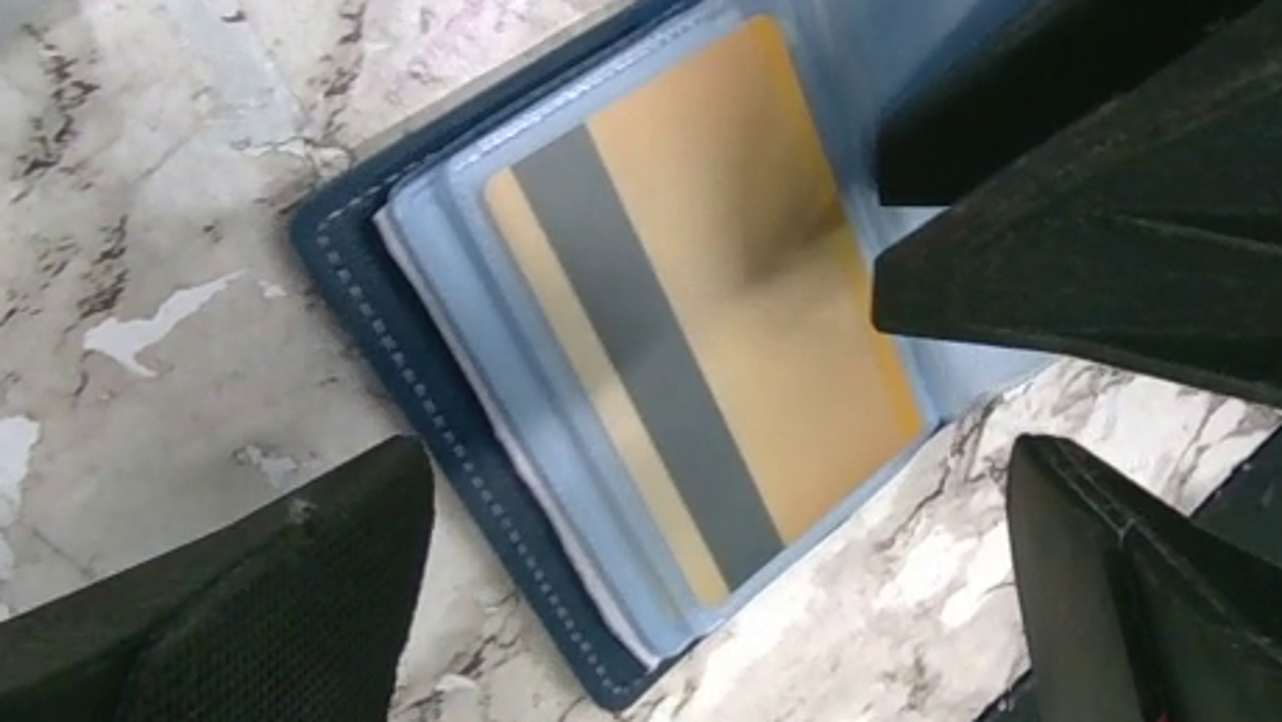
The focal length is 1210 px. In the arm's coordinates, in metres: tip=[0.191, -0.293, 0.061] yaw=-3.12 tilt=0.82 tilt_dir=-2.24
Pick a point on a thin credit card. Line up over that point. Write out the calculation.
Thin credit card: at (673, 224)
Spot straight below the gripper: (575, 374)
Error right in the image ≈ 0.017 m
Error up in the image ≈ 0.022 m
Image right, in the arm's axes = (cos(yaw), sin(yaw)) = (cos(-3.12), sin(-3.12)) = (-1.000, -0.022)
Image up, in the arm's axes = (-sin(yaw), cos(yaw)) = (0.022, -1.000)
Move = error right * image right + error up * image up = 0.017 * (-1.000, -0.022) + 0.022 * (0.022, -1.000) = (-0.017, -0.022) m
Goal = tip + move = (0.191, -0.293) + (-0.017, -0.022) = (0.174, -0.315) m
Length of the move = sqrt((-0.017)^2 + (-0.022)^2) = 0.028 m
Lined up already (within 0.02 m)? 0.028 >= 0.02, so no
